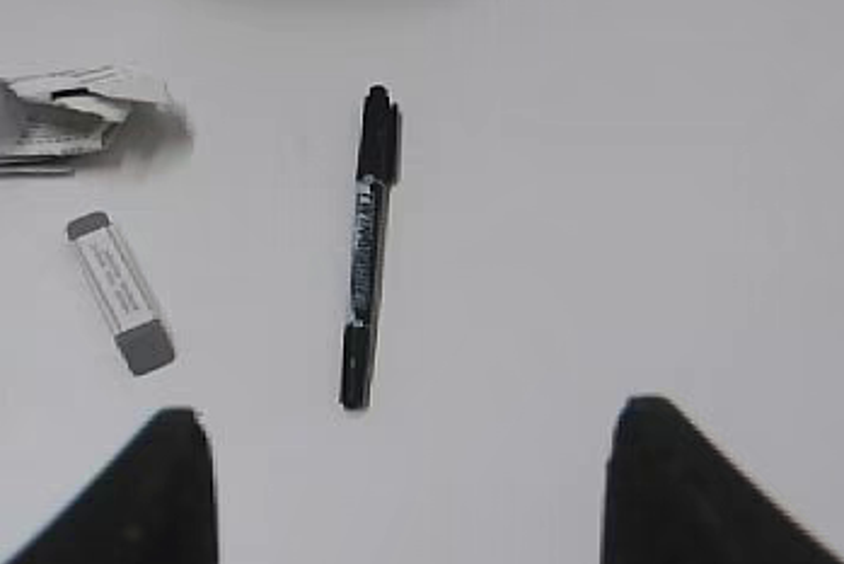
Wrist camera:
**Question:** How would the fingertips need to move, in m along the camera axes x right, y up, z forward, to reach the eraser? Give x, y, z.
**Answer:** [-0.099, 0.009, 0.272]

